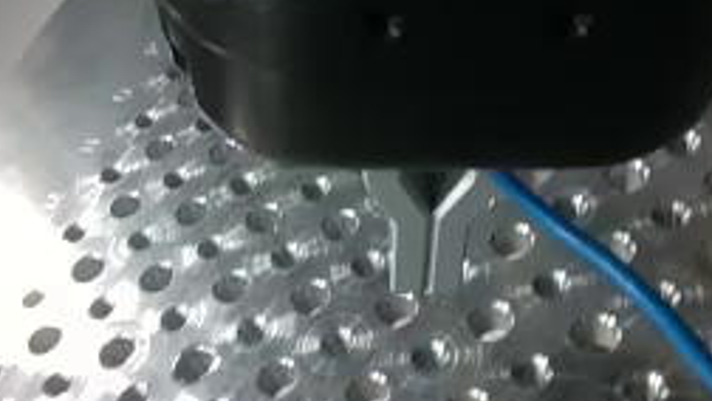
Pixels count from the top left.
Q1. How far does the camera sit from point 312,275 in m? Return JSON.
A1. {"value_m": 0.190}

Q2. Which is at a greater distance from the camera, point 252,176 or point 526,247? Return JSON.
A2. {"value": "point 252,176"}

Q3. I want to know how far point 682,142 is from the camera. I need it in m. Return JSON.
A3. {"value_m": 0.185}

